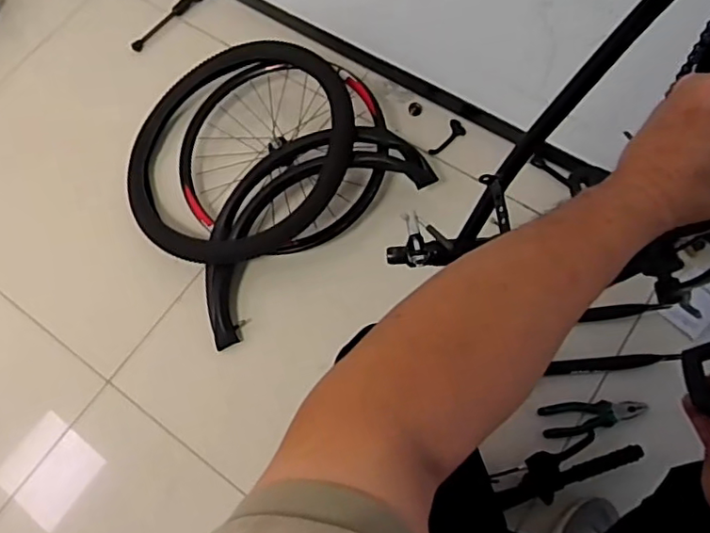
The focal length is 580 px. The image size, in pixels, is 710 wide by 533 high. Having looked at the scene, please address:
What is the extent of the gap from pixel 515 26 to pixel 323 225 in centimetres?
52.8

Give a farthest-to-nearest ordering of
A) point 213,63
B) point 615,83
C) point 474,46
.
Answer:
point 213,63 → point 474,46 → point 615,83

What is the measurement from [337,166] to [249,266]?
27.8 centimetres

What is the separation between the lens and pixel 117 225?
4.215 feet

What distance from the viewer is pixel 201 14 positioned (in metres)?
1.531

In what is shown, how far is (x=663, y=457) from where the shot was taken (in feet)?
3.263

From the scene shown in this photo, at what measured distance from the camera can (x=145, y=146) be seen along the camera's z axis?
133.8 centimetres

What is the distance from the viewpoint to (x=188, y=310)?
1.202 metres

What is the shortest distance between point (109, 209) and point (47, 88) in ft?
1.546

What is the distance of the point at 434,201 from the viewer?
4.426 feet

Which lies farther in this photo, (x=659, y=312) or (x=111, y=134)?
(x=111, y=134)

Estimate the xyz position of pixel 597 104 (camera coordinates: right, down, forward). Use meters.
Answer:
(0.475, -0.318, 1.144)

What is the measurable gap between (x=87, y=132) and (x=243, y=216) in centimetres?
51.1

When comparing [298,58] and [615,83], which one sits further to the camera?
[298,58]

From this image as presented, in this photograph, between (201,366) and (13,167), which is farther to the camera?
(13,167)

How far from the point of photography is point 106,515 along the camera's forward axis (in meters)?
1.102

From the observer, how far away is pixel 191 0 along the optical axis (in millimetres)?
1547

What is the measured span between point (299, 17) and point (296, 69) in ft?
0.588

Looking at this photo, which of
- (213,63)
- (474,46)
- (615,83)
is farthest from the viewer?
(213,63)

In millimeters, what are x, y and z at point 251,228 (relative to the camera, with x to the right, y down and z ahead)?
(-218, -81, 1236)

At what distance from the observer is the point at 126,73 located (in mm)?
1490

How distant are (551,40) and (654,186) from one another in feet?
2.602

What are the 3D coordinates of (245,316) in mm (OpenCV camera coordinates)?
(-225, 103, 1196)
